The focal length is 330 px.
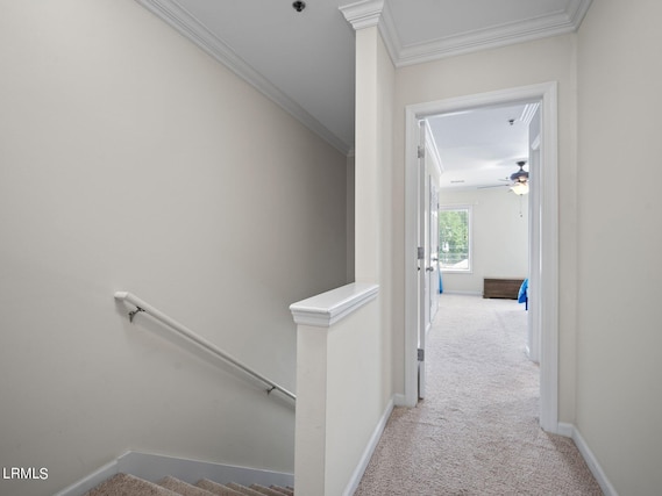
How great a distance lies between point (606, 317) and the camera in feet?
4.84

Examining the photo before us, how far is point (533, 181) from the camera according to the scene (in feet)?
9.84

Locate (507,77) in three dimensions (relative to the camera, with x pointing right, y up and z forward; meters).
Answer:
(1.10, 1.06, 2.05)

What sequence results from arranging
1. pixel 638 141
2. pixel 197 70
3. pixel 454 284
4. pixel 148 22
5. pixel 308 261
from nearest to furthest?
1. pixel 638 141
2. pixel 148 22
3. pixel 197 70
4. pixel 308 261
5. pixel 454 284

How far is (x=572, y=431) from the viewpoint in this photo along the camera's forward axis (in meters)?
1.86

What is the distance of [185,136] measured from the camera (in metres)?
2.02

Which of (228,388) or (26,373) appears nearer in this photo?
(26,373)

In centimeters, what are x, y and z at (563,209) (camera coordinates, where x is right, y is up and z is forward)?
(134, 22, 190)

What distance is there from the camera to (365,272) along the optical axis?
5.92 feet

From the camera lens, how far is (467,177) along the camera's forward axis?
6.72 metres

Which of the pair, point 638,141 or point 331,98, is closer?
point 638,141

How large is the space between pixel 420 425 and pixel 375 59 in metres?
2.14

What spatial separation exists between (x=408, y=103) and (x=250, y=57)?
119 cm

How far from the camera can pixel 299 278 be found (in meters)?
3.41

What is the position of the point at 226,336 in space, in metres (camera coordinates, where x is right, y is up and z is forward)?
(-0.76, -0.64, 2.36)

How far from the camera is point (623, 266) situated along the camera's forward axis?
52.1 inches

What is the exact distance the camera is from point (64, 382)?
55.3 inches

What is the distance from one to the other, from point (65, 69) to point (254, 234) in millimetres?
1533

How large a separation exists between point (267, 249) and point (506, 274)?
21.9 ft

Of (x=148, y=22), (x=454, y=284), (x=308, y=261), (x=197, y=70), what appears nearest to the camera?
(x=148, y=22)

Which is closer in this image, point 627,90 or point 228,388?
point 627,90

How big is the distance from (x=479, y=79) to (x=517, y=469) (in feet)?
7.30

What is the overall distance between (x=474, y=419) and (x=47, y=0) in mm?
3068
